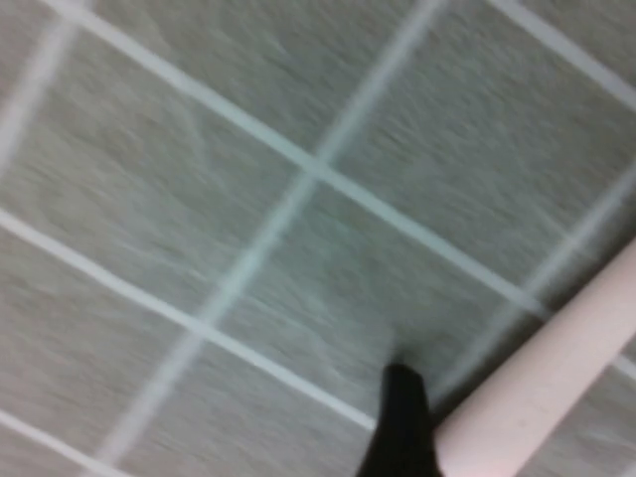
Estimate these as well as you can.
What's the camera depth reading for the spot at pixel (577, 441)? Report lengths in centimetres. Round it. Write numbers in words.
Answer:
fourteen centimetres
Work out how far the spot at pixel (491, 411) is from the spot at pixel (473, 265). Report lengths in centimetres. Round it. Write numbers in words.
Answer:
three centimetres
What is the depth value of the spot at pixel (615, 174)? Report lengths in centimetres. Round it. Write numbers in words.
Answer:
twelve centimetres
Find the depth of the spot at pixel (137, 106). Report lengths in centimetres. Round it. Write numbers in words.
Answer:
eleven centimetres
